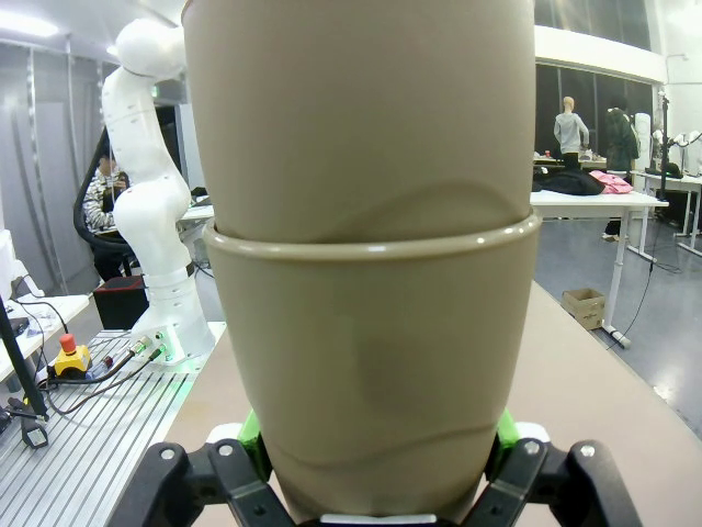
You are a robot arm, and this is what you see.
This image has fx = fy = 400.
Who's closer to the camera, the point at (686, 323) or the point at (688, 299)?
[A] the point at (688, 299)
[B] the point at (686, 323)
B
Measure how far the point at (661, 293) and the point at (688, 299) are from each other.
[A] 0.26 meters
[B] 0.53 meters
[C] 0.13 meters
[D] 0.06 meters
A
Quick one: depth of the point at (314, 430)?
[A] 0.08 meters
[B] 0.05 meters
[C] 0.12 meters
A
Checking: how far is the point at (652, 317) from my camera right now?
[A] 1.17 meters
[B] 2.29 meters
B
